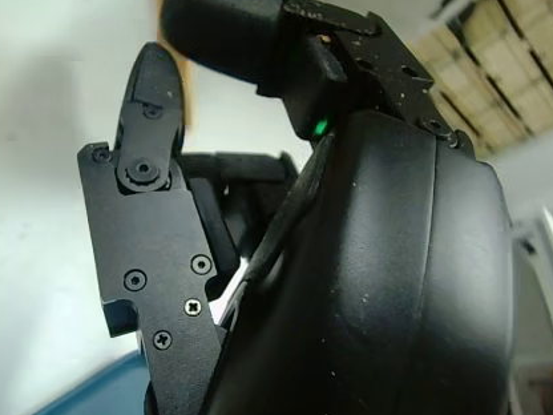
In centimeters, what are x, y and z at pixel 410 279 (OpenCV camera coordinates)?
(2.0, 1.1, 6.4)

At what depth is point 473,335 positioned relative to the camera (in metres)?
0.06

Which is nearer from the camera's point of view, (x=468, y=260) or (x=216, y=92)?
(x=468, y=260)

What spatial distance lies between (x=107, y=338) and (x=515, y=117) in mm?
2897

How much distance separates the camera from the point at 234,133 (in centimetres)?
38.0

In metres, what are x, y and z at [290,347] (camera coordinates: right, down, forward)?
(0.002, 0.020, 0.058)

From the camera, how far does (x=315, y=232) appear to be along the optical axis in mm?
66

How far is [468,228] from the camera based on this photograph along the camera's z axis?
0.236 feet

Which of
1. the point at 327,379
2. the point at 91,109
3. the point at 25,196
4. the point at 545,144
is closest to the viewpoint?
the point at 327,379

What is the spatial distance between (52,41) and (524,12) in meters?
2.56

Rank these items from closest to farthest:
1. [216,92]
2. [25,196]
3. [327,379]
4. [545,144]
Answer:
[327,379]
[25,196]
[216,92]
[545,144]

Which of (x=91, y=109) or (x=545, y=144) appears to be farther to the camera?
(x=545, y=144)

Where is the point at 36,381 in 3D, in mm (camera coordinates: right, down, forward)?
(-116, 84, 181)

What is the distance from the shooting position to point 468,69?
2417 millimetres

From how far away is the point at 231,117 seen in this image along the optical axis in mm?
387

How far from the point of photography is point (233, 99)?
0.40 m

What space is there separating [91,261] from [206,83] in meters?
0.22

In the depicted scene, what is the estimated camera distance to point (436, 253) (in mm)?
68

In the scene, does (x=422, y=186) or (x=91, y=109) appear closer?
(x=422, y=186)

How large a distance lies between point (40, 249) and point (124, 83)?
15.3 cm

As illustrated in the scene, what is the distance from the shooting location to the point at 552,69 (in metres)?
2.38

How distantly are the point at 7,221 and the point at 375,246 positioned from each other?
208 mm

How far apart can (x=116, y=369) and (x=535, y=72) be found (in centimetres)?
279.1
